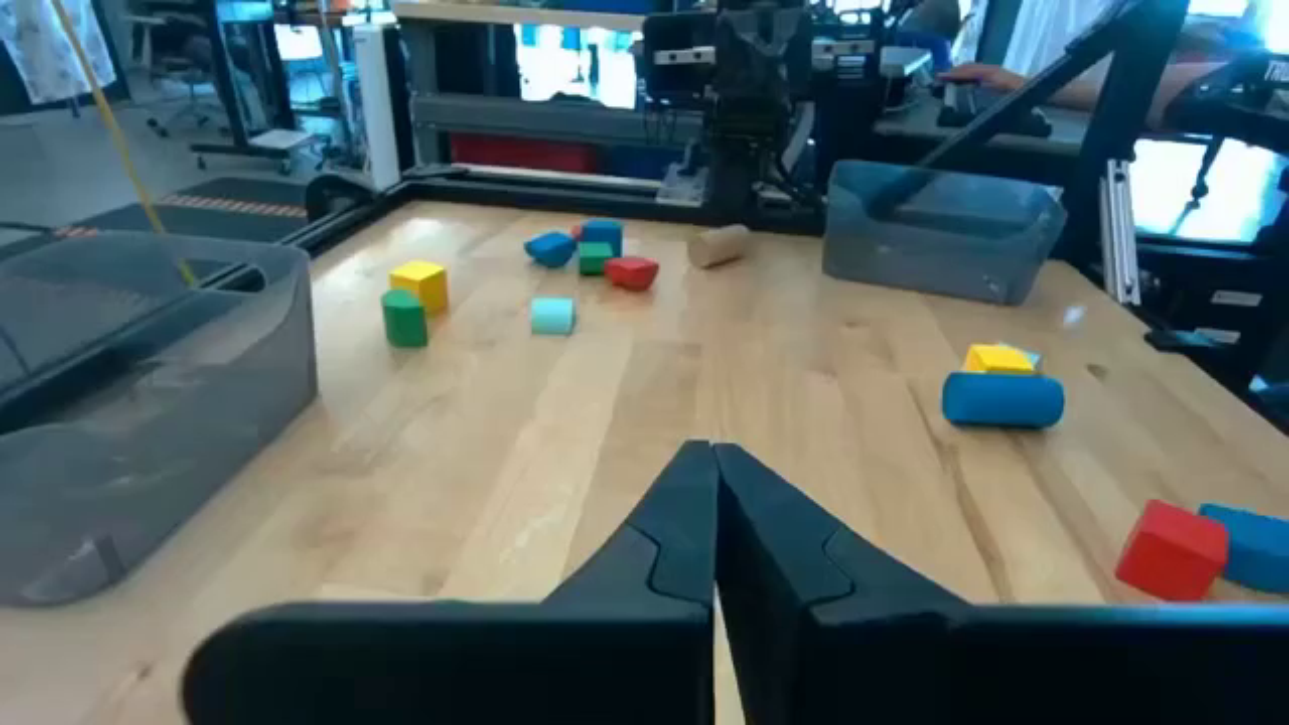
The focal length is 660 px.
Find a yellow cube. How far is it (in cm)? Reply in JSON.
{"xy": [417, 278], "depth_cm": 44.9}
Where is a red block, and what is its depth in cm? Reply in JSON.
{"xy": [1175, 550], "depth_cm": 26.8}
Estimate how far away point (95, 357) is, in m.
0.377
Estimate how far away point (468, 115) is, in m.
2.938
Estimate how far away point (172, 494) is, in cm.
28.7
